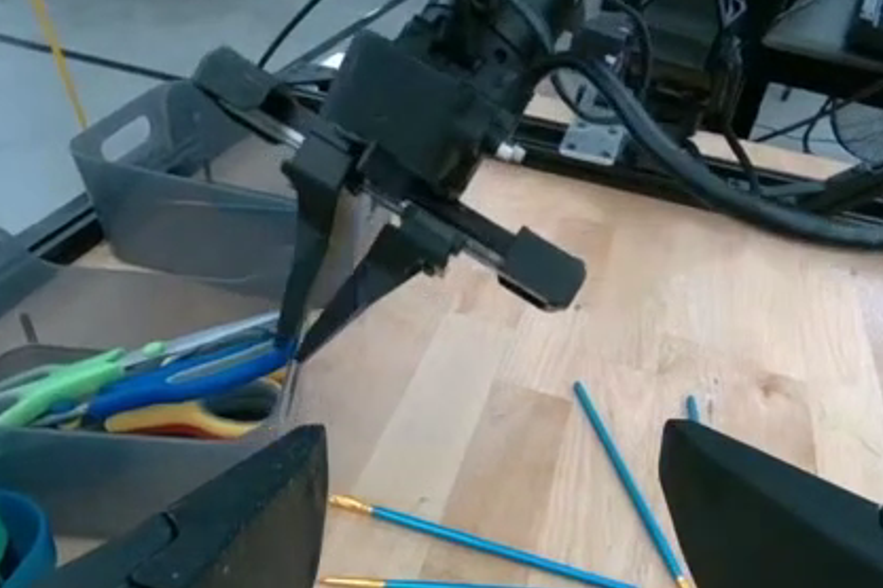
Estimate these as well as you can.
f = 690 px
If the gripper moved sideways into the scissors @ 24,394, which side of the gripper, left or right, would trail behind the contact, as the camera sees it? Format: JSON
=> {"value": "right"}
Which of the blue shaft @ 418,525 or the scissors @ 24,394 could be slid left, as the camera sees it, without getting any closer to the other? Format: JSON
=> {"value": "the scissors"}
